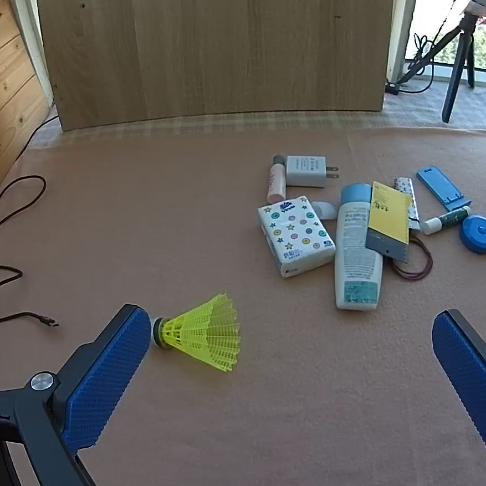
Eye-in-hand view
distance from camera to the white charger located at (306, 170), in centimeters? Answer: Roughly 39.3 cm.
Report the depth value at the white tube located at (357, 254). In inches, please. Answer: Close to 12.4 in.
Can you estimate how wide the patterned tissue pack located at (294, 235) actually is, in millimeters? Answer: Something like 56 mm.
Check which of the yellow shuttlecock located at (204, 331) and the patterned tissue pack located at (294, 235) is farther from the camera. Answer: The patterned tissue pack sits farther back.
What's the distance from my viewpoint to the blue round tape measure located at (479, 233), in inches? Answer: Estimated at 13.6 in.
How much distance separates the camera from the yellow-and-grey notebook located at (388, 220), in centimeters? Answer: I'd estimate 34.6 cm.
